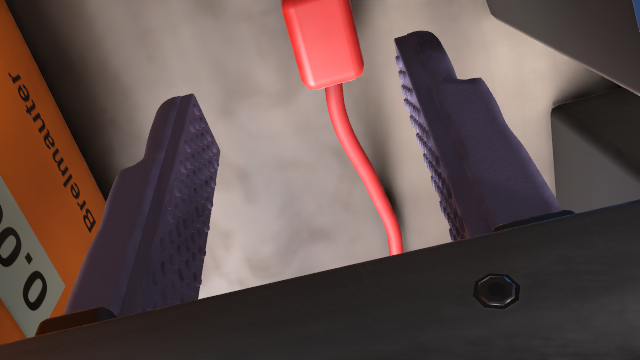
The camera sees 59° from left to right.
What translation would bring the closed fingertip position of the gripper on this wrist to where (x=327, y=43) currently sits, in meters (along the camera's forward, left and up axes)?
(0.014, -0.007, 0.018)

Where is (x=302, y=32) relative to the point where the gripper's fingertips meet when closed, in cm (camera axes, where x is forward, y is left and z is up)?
(1.2, 0.0, 2.1)

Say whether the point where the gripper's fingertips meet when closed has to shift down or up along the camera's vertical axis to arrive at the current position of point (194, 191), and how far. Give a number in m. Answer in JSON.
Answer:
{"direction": "down", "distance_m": 0.025}

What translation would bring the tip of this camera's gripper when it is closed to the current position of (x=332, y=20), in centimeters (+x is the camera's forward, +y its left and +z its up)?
(1.1, -0.8, 2.4)

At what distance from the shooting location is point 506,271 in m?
0.061

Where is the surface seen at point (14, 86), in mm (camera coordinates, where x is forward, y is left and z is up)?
(172, 93, 29)

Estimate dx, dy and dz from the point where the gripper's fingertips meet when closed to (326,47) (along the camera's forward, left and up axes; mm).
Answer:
(15, -7, 17)

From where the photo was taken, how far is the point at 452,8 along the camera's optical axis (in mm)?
198

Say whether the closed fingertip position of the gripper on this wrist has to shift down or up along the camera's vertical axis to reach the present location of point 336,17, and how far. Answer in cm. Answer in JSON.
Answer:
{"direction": "up", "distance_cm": 2.5}

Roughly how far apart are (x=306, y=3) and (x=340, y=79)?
0.025m

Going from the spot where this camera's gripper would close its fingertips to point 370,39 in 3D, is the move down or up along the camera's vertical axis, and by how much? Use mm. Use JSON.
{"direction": "up", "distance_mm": 28}

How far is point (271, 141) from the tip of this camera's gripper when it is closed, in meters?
0.066

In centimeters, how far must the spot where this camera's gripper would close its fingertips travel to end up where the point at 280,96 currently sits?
5.8

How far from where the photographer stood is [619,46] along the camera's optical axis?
117mm

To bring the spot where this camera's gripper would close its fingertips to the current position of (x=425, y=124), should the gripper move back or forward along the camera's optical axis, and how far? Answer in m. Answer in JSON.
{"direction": "back", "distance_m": 0.039}

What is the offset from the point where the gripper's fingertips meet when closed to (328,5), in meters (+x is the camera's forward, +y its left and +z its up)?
(0.009, -0.007, 0.028)

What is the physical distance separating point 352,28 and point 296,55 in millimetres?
18

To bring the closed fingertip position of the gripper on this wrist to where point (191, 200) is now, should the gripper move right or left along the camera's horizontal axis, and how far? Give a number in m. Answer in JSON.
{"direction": "left", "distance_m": 0.024}

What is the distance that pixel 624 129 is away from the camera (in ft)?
0.611
